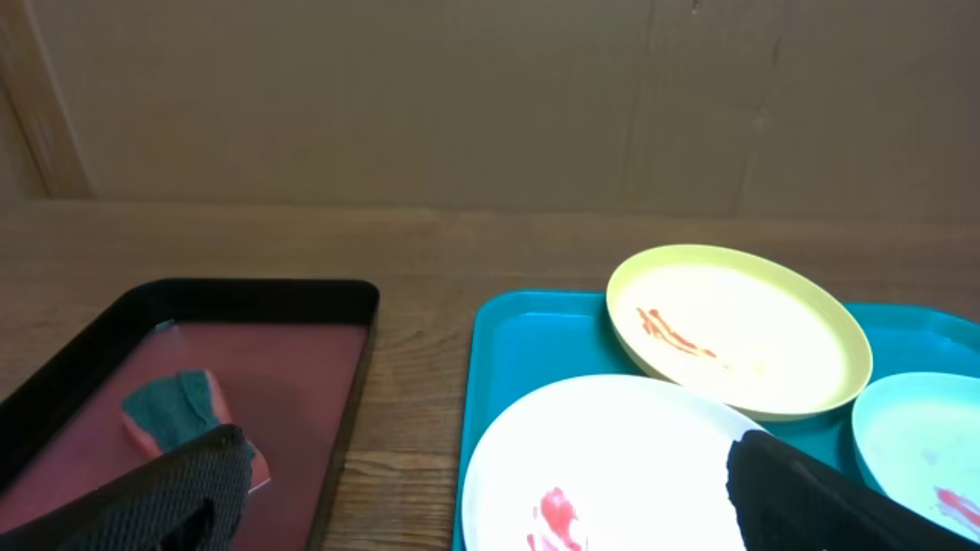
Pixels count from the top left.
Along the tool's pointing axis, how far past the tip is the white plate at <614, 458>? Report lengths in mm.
About 143 mm

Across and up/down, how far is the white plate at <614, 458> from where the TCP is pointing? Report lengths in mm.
Right 71 mm / down 150 mm

